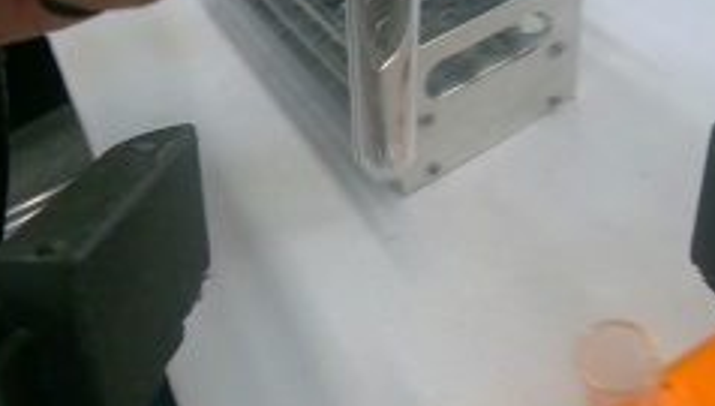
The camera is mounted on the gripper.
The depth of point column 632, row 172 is 27.7 centimeters.
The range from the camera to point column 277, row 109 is 35.1 centimeters.
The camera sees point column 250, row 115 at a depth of 35.3 centimeters.
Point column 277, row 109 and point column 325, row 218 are 8.3 centimeters apart.
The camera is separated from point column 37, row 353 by 7.2 centimeters.
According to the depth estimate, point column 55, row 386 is 7.4 centimeters from the camera.
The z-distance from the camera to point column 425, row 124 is 27.3 centimeters.
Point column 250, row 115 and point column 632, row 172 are 19.5 centimeters apart.
